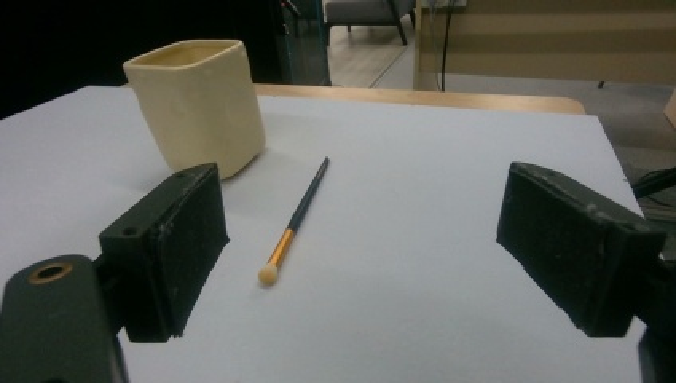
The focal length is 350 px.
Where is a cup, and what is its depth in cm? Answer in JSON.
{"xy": [188, 77], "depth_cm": 26.8}
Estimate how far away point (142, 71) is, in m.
0.276
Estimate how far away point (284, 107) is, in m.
0.468
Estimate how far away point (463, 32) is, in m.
1.414
